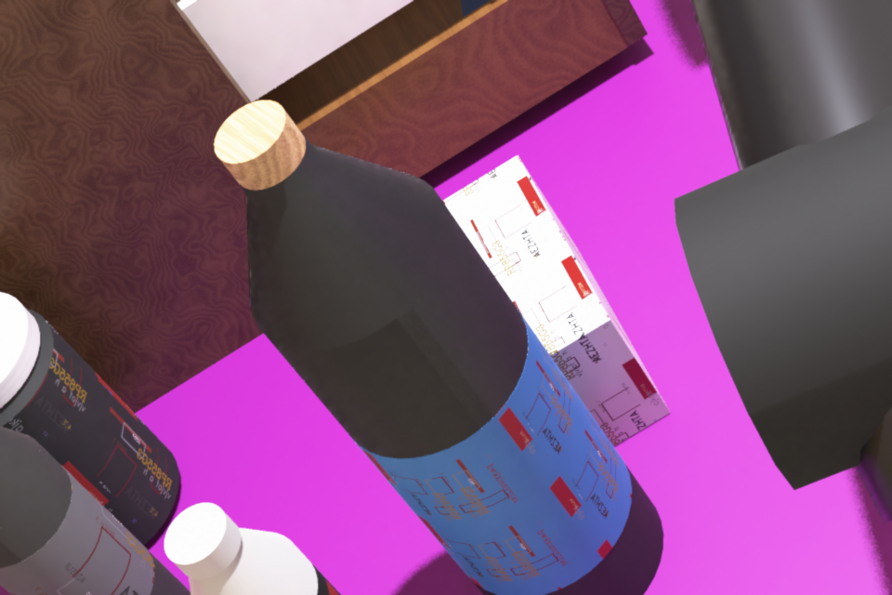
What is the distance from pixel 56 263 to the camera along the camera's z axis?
1144mm

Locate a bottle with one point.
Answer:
[433, 368]

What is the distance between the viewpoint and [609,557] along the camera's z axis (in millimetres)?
979

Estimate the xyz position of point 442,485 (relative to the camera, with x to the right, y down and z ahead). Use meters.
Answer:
(-0.001, 0.078, 0.917)

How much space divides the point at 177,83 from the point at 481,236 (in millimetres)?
170

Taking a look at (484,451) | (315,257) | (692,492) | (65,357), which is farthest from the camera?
(65,357)

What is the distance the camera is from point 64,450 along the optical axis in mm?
1097

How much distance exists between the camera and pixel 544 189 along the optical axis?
1191 mm

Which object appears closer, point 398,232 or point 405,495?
point 398,232

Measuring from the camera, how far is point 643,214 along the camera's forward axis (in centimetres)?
114.8

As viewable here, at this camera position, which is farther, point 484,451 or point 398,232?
point 484,451

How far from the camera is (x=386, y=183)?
33.58 inches

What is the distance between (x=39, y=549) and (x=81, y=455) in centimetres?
8.8

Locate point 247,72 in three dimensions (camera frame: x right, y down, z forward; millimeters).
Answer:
(-102, -115, 1138)

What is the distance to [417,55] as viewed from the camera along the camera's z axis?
1.167 meters

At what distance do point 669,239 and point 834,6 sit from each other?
15.07 inches

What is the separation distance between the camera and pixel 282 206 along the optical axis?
0.828m

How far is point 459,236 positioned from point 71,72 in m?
0.288
